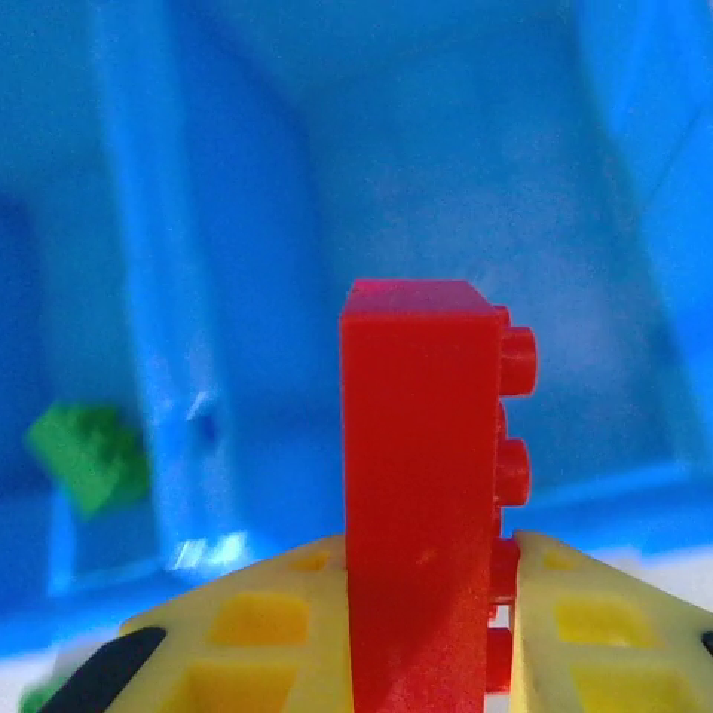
Estimate the physical length of the small green brick at [82, 444] from the picture. Report lengths in cm. Reply in plain English.
=> The actual length of the small green brick at [82, 444] is close to 5.3 cm.
Tell me how far it is between the blue tray at [184, 174] and the small green brick at [82, 444]. Report lengths in cm. Reply in plain English.
=> The Euclidean distance from the blue tray at [184, 174] to the small green brick at [82, 444] measures 14.4 cm.
Find the distance between the small green brick at [82, 444] and the camera. Report lengths in cm. Reply in plain English.
=> In camera coordinates, the small green brick at [82, 444] has a depth of 24.4 cm.
